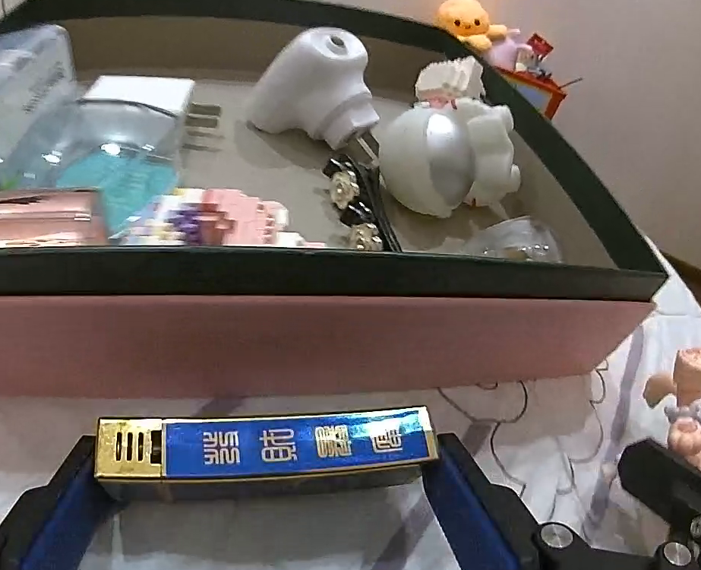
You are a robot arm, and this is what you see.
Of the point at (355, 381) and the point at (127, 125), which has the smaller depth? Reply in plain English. The point at (355, 381) is closer.
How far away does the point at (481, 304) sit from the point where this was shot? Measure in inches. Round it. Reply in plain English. The camera is 5 inches from the point at (481, 304).
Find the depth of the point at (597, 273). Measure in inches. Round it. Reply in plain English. 5 inches, roughly.
